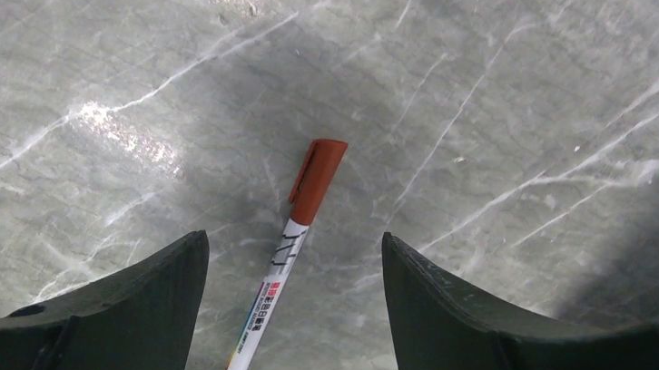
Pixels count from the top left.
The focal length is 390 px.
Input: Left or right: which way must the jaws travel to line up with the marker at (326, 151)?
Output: right
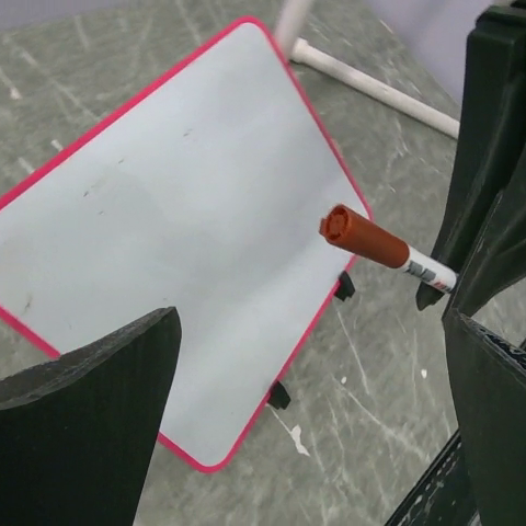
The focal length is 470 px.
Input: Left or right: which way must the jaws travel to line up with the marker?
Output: right
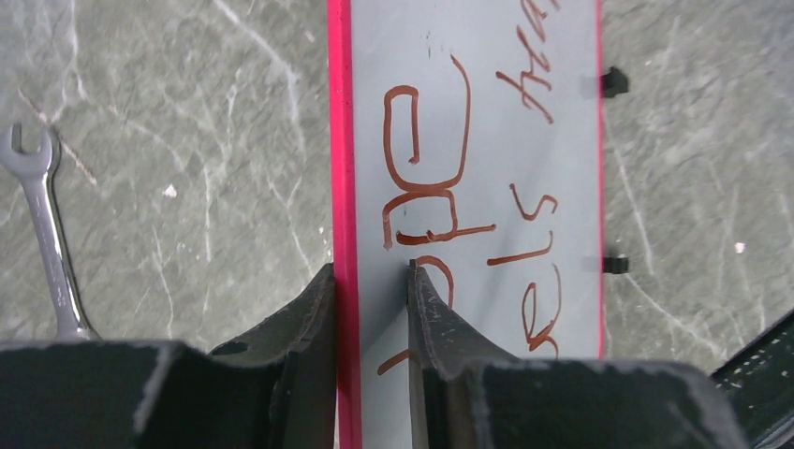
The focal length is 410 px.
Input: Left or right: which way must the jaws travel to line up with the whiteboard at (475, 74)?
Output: right
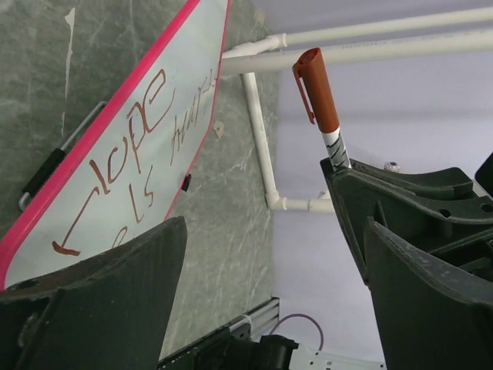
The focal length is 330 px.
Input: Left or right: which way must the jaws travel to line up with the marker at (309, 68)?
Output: right
